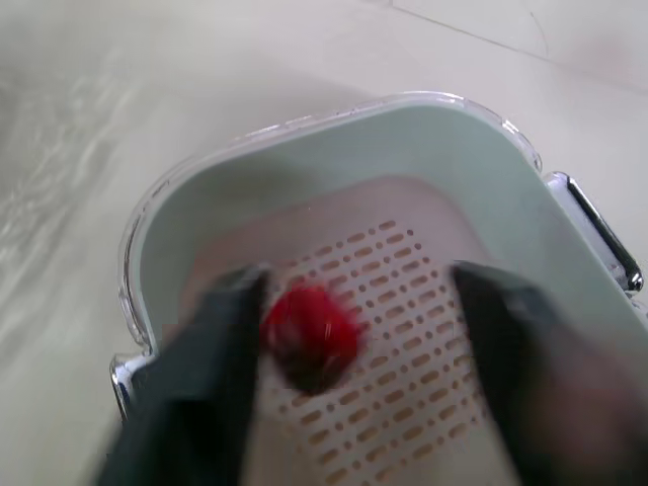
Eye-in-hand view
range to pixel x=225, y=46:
9 in
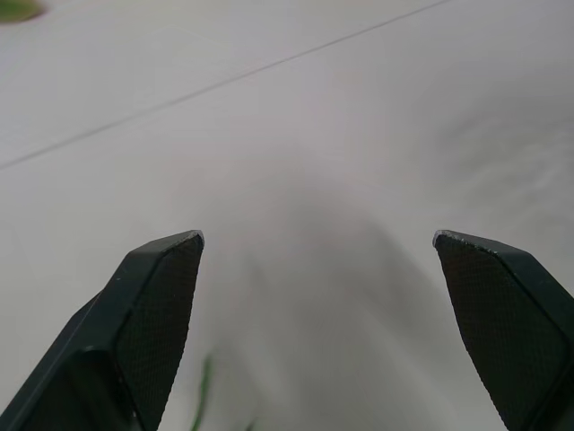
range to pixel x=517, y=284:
3 in
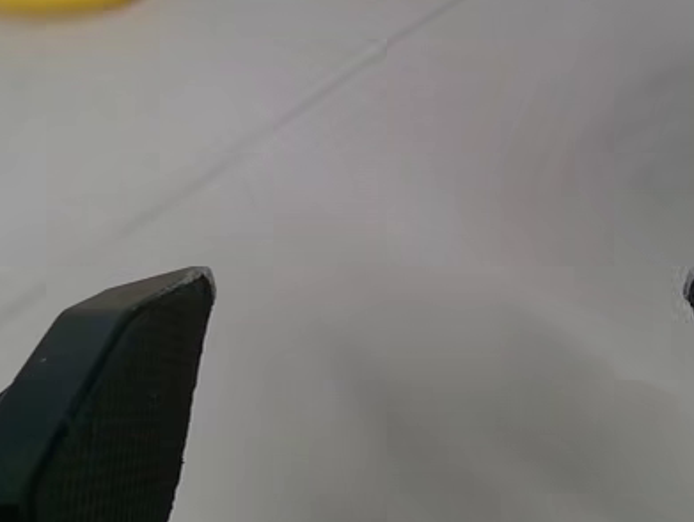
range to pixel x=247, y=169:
11 in
